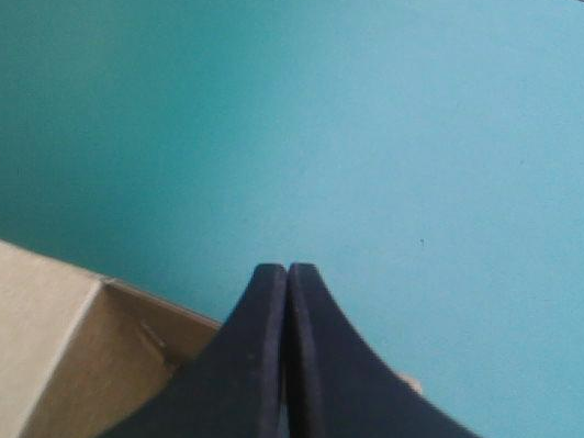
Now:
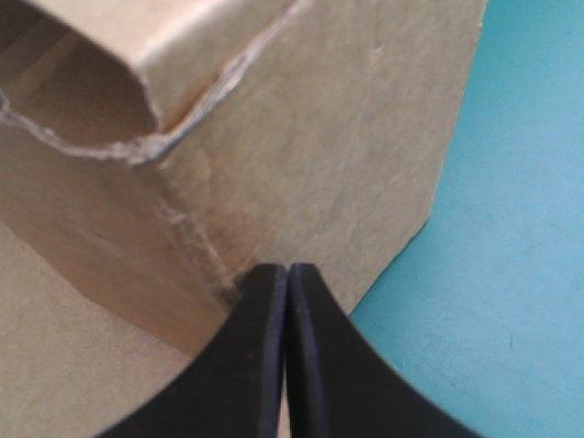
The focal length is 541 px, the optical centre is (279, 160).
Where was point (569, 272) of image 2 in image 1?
hidden
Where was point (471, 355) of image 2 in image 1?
out of view
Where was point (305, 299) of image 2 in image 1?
on the gripper
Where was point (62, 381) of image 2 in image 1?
out of view
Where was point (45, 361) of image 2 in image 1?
out of view
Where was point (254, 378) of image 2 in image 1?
on the gripper
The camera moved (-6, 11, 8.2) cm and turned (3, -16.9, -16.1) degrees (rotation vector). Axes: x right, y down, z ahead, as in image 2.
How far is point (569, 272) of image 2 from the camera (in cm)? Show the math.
In image 1: hidden, so can't triangulate
Depth: about 23.1 cm
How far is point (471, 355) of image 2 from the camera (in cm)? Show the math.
In image 1: out of view, so can't triangulate
Depth: about 22.5 cm
